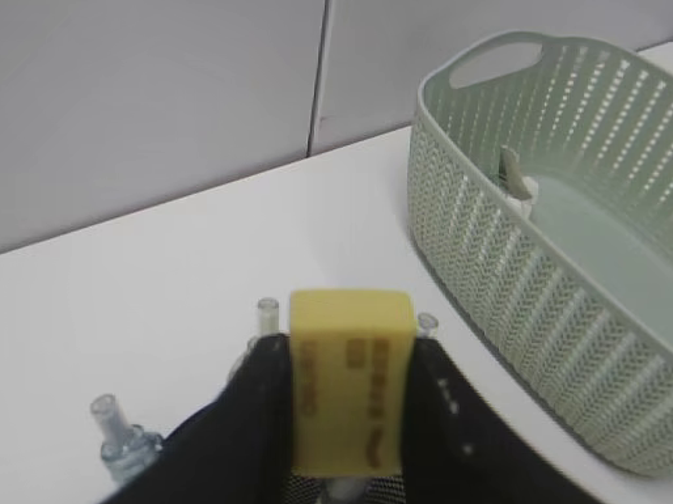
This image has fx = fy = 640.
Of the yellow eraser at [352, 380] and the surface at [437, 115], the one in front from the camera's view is the yellow eraser at [352, 380].
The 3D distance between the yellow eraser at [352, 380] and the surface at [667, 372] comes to 157mm.
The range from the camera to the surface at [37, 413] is 269mm.
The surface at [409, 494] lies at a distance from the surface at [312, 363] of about 28mm.
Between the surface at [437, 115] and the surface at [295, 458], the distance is 248mm.
